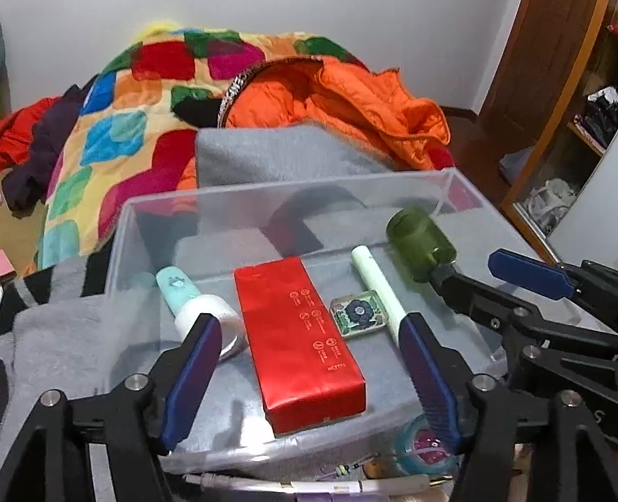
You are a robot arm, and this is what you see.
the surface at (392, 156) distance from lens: 44 cm
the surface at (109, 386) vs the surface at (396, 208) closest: The surface at (109, 386)
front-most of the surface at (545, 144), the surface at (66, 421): The surface at (66, 421)
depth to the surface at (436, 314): 24 cm
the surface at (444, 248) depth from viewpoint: 22 cm
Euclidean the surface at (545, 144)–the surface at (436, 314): 131 cm
